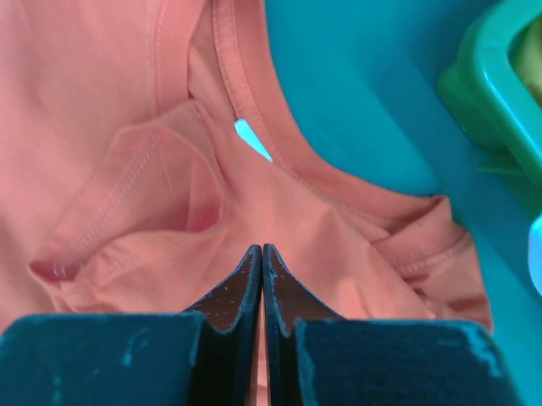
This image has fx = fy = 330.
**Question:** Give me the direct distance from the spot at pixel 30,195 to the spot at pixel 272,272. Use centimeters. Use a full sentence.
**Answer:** distance from the spot at pixel 30,195 to the spot at pixel 272,272 is roughly 15.3 centimeters

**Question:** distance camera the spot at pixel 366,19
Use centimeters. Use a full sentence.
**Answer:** The range from the camera to the spot at pixel 366,19 is 16.8 centimeters.

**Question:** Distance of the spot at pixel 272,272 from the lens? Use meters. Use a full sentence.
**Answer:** The distance from the camera to the spot at pixel 272,272 is 0.106 meters.

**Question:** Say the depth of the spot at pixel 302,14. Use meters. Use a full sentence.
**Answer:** The distance from the camera to the spot at pixel 302,14 is 0.167 meters.

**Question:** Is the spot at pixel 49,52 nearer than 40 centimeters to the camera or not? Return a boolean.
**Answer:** True

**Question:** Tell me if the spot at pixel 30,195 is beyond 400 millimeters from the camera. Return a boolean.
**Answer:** False

